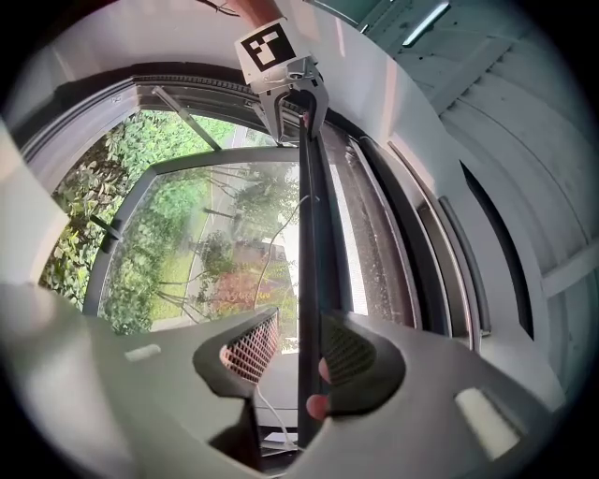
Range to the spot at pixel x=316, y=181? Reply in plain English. The range from the camera to the spot at pixel x=316, y=181 is 16 centimetres.
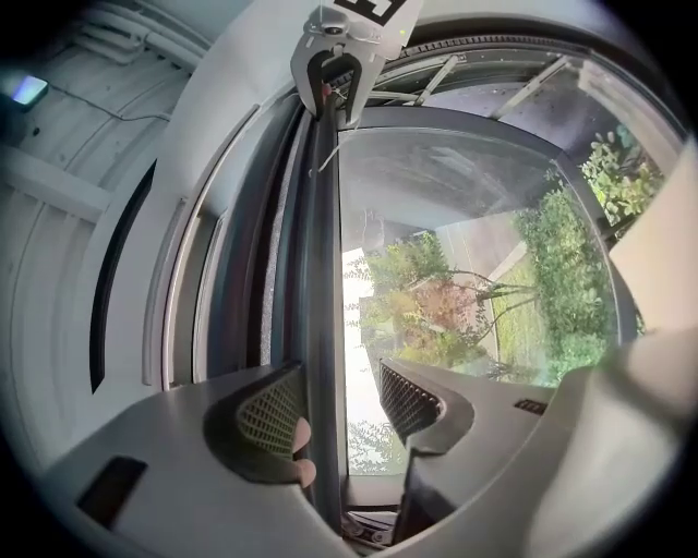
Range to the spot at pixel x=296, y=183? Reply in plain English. The range from the camera to the spot at pixel x=296, y=183 is 13 centimetres.
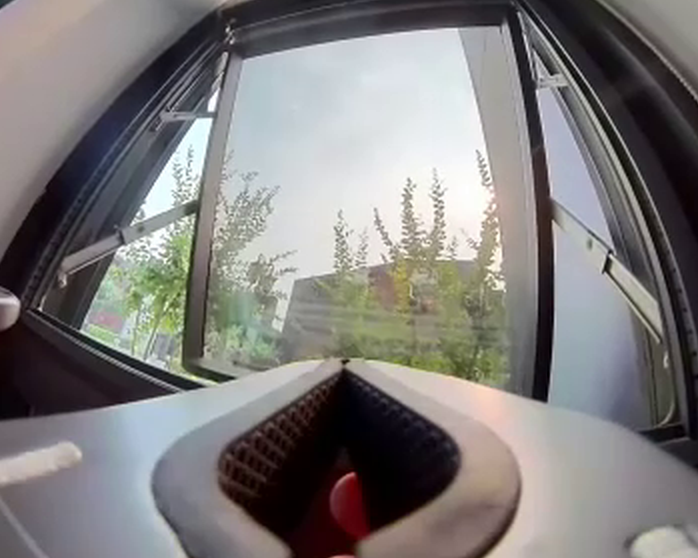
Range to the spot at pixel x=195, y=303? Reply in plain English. The range from the camera to the spot at pixel x=195, y=303 is 63 centimetres.
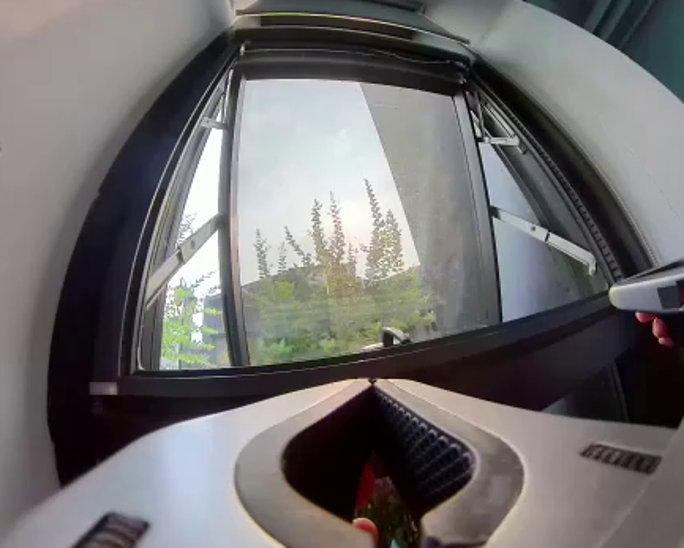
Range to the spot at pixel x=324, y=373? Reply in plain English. The range from the camera to the spot at pixel x=324, y=373 is 17 centimetres.
